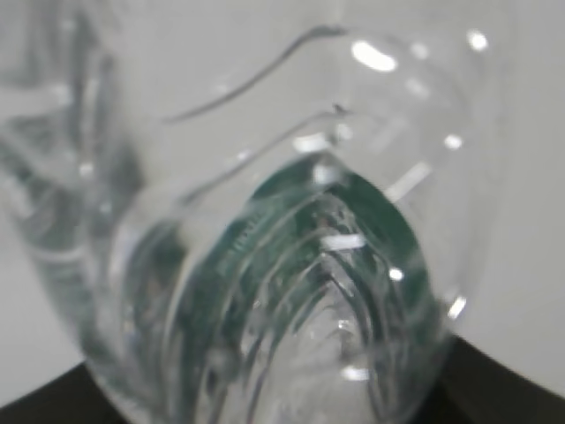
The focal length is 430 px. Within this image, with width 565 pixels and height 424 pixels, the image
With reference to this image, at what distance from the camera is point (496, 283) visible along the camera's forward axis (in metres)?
0.310

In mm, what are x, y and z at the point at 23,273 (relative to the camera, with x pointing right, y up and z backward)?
(-202, -60, -339)

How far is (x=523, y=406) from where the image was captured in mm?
60

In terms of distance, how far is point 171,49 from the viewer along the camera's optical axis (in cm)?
33.5

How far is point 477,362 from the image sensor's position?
0.243 feet

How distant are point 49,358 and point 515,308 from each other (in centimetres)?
38.2

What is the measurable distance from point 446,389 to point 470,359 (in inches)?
0.48

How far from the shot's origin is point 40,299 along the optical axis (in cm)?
36.2

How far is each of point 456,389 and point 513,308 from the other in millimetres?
278

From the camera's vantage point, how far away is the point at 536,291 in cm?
29.9

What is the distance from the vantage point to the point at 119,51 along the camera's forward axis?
1.088ft

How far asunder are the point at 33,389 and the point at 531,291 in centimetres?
40.5

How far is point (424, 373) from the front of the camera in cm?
7.5

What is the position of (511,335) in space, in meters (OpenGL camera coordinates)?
(0.158, -0.097, -0.304)
